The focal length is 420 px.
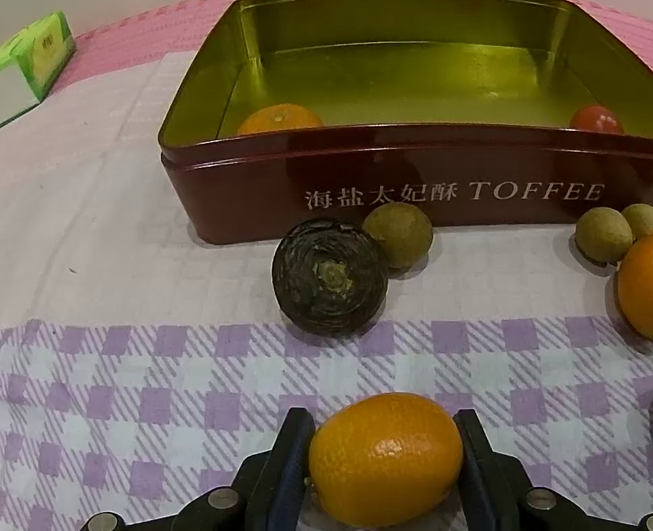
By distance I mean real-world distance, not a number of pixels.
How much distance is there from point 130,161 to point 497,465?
0.757ft

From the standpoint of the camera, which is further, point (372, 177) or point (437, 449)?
point (372, 177)

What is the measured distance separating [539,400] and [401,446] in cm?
6.1

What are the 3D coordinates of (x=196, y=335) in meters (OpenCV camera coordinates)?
(-0.049, 0.025, 0.147)

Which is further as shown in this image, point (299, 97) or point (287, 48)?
point (287, 48)

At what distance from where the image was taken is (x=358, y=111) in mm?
217

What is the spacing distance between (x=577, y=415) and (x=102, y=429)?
0.556ft

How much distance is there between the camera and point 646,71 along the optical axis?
0.156 meters

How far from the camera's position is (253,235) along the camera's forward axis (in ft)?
0.550

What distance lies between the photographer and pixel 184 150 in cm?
13.5

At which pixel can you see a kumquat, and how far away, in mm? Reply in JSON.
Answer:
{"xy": [385, 460], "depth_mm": 88}

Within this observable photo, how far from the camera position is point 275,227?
164 millimetres

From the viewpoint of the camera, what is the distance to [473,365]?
130mm

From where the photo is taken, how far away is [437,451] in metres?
0.090

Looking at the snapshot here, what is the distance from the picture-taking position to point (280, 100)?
233mm

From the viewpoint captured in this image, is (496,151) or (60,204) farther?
(60,204)

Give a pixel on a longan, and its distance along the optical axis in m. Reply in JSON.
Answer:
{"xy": [399, 234], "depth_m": 0.140}

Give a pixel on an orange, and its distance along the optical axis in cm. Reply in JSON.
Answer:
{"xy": [281, 118], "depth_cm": 16.5}

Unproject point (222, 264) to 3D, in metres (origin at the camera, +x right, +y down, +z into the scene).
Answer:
(-0.042, -0.001, 0.165)

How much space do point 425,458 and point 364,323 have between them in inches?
2.15
